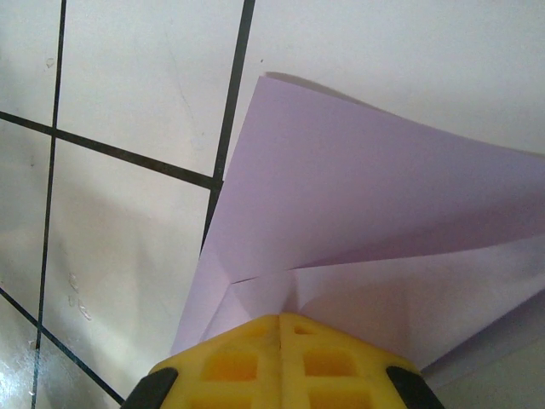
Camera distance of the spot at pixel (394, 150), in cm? around 7.3 cm
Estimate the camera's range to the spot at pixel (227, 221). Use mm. around 100 mm
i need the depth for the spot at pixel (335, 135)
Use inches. around 3.1 in
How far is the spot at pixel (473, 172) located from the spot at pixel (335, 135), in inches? around 1.2 in
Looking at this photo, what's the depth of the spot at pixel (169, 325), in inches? around 4.7 in
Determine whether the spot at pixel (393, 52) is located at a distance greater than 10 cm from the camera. no
